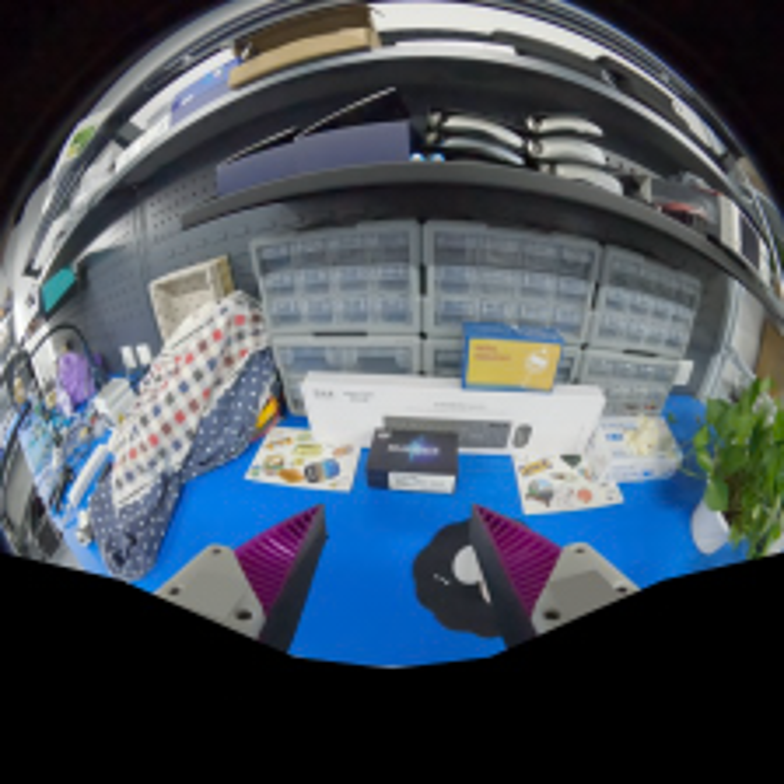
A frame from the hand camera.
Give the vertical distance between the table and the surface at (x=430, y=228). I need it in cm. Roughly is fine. roughly 38 cm
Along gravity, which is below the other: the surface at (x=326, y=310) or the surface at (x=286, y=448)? the surface at (x=286, y=448)
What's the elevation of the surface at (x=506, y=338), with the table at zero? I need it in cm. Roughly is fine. roughly 24 cm
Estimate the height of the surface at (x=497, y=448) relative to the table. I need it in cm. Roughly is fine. roughly 2 cm
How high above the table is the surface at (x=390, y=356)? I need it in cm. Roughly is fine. roughly 16 cm
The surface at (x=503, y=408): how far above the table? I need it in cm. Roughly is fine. roughly 11 cm
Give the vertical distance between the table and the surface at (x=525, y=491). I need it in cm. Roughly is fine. roughly 0 cm
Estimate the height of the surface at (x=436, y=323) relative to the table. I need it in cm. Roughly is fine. roughly 23 cm
